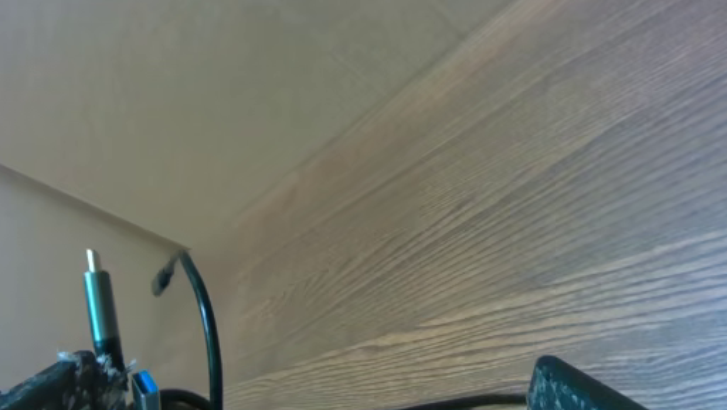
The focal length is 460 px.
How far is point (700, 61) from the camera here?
38.1cm

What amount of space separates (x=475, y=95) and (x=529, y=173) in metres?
0.15

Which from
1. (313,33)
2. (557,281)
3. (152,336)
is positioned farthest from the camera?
(152,336)

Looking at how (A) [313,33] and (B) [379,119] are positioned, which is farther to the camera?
(B) [379,119]

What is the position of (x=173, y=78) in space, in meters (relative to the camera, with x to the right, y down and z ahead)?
(-0.295, -0.196, 0.690)

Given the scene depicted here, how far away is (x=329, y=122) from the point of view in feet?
2.49

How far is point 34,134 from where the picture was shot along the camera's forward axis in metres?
0.79

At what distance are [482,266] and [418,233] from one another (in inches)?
3.99

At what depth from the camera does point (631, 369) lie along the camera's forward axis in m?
0.32

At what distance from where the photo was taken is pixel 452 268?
47.2 centimetres

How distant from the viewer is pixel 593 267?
0.37 meters

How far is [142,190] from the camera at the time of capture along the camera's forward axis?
91.3 cm

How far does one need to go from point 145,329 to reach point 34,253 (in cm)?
28.2

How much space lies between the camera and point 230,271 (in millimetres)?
870

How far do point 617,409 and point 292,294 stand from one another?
62.2 centimetres

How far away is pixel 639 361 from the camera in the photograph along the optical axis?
32.0cm

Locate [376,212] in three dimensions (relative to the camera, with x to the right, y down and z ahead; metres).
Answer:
(0.015, 0.009, 0.606)

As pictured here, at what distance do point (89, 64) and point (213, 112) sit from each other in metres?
0.20

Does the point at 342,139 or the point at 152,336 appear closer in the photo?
the point at 342,139

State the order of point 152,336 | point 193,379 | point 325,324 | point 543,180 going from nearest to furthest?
1. point 543,180
2. point 325,324
3. point 193,379
4. point 152,336

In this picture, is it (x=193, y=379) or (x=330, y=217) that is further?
(x=193, y=379)

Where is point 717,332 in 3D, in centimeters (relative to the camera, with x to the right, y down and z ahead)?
(21.6, 7.8, 29.8)

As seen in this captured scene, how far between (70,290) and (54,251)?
3.52 inches
